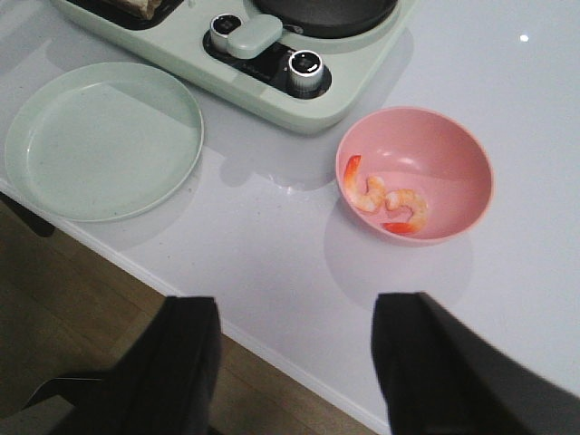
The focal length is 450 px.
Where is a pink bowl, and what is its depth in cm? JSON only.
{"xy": [413, 147], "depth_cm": 42.6}
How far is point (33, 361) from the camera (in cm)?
107.5
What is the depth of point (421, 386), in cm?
8.3
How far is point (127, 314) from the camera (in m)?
1.12
